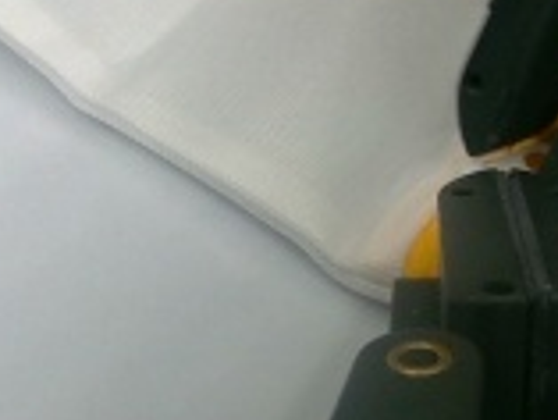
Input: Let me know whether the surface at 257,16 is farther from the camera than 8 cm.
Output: yes
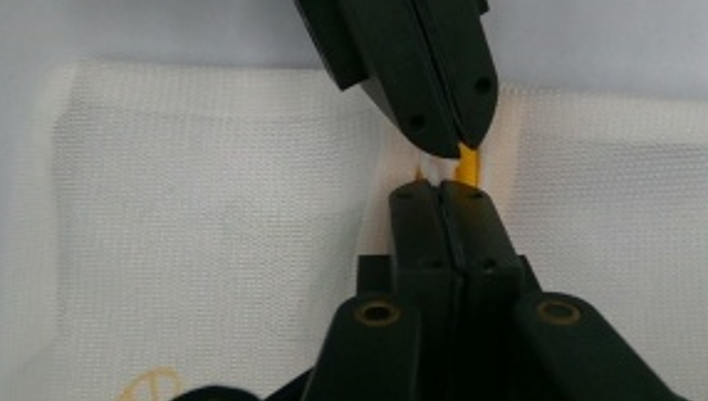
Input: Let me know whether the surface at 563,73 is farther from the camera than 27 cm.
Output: no
